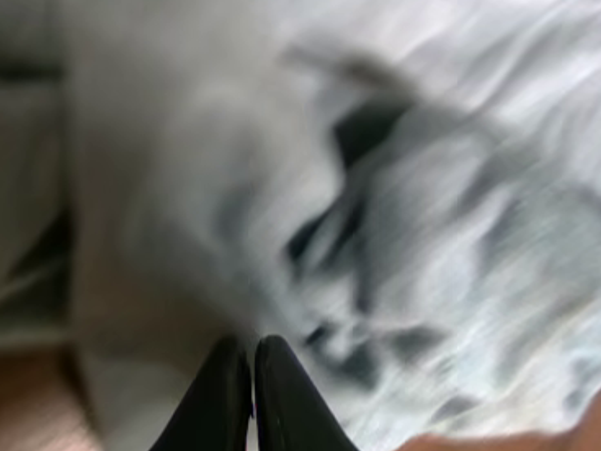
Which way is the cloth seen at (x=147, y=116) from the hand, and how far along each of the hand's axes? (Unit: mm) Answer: 21 mm to the left, 34 mm up, 34 mm forward
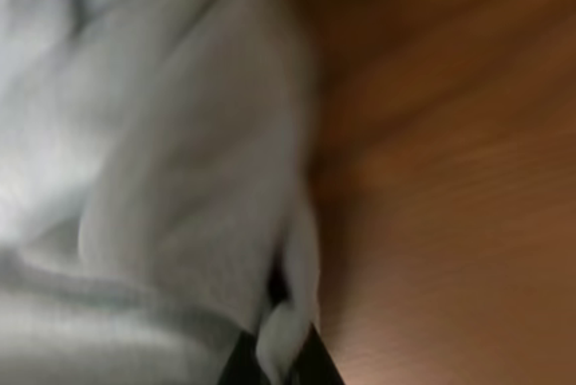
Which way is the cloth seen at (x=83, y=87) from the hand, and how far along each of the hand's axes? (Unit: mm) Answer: 67 mm to the left, 44 mm up, 78 mm forward
